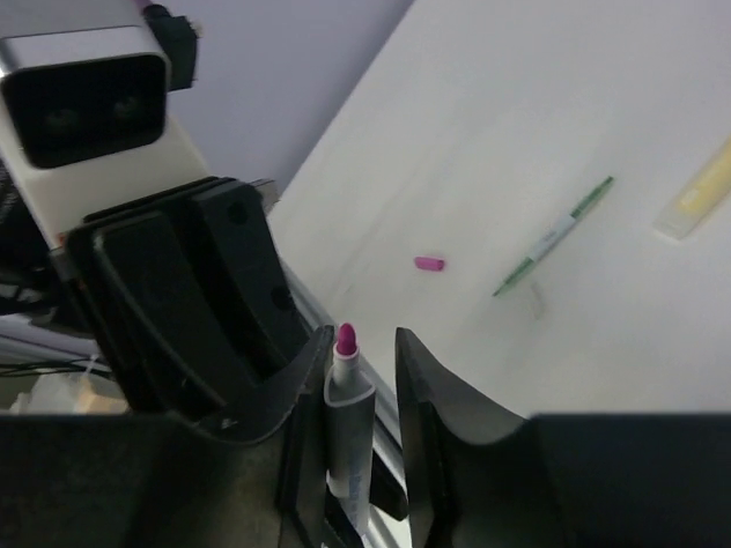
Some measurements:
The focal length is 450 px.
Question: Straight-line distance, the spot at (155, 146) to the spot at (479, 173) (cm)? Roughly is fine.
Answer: The direct distance between the spot at (155, 146) and the spot at (479, 173) works out to 38 cm.

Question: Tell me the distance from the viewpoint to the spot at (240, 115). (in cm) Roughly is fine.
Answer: The camera is separated from the spot at (240, 115) by 70 cm.

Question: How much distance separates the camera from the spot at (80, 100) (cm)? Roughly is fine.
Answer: The spot at (80, 100) is at a depth of 12 cm.

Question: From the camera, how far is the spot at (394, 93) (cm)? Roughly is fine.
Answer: The camera is separated from the spot at (394, 93) by 65 cm.

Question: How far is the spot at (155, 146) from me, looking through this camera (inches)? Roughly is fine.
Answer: The spot at (155, 146) is at a depth of 6 in.

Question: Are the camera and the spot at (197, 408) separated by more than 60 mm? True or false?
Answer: True

